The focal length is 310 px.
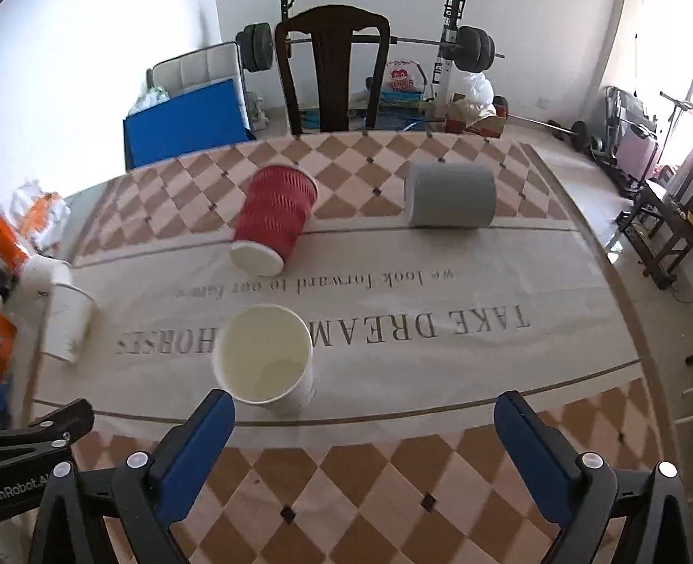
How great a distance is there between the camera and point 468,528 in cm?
19.1

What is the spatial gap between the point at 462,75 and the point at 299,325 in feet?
6.785

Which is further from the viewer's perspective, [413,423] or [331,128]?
[331,128]

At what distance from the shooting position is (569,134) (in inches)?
80.33

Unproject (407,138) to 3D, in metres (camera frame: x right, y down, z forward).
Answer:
(0.107, -0.264, 0.523)

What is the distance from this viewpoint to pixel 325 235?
1.254 ft

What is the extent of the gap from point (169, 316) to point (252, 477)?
201 mm

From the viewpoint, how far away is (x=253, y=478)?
22.4cm

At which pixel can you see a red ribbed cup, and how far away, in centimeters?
(277, 216), 31.6 centimeters

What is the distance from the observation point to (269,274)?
1.120ft

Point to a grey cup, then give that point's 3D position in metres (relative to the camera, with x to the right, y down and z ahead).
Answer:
[450, 194], at (0.115, -0.099, 0.331)

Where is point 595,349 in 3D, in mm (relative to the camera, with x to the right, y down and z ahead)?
(296, 75, 281)

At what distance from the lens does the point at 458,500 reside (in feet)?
0.681

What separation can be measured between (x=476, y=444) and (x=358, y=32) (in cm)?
212.6

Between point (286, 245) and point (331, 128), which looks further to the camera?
point (331, 128)

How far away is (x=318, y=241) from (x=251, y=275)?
0.090 meters

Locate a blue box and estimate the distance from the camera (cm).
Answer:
(185, 119), 91.5 cm

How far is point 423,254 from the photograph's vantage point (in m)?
0.362

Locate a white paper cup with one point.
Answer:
(266, 358)

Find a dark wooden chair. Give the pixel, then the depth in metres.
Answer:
(333, 66), 0.960 metres

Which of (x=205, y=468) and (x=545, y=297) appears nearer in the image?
(x=205, y=468)

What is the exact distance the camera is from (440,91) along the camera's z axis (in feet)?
5.716
